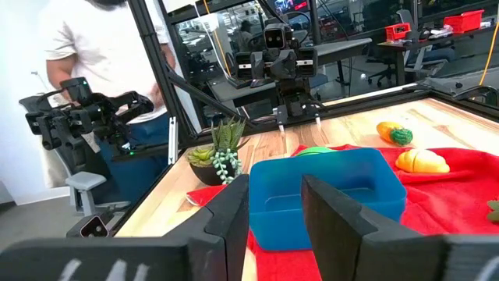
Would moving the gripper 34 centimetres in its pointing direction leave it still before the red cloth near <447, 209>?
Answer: No
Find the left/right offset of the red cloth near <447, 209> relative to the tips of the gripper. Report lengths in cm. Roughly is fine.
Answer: I need to move sideways to line up with the red cloth near <447, 209>, and the move is 23 centimetres right.
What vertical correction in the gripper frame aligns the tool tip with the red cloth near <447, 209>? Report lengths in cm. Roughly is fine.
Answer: The TCP, moving up or down in the gripper's own frame to center on the red cloth near <447, 209>, needs to go 13 centimetres down.
